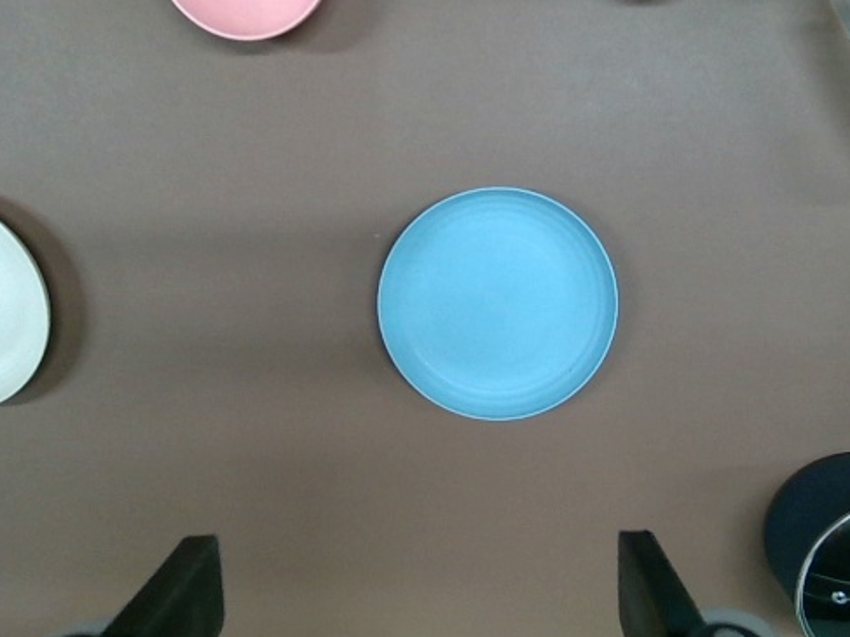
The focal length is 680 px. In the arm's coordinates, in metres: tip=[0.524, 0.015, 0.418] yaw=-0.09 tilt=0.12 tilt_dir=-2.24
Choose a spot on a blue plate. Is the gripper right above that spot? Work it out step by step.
Blue plate: pixel (500, 285)
Spot straight below the gripper: (480, 261)
Offset right in the image ≈ 0.017 m
Offset up in the image ≈ -0.021 m
Image right, in the arm's axes = (cos(yaw), sin(yaw)) = (cos(-0.09), sin(-0.09)) = (0.996, -0.090)
Image up, in the arm's axes = (-sin(yaw), cos(yaw)) = (0.090, 0.996)
Move = offset right × image right + offset up × image up = 0.017 × (0.996, -0.090) + (-0.021) × (0.090, 0.996) = (0.015, -0.022) m
Target = tip + move = (0.524, 0.015) + (0.015, -0.022) = (0.539, -0.007) m
Distance to move = √(0.015² + (-0.022)²) = 0.027 m
Lined up (within 0.02 m)? 0.027 ≥ 0.02, so no
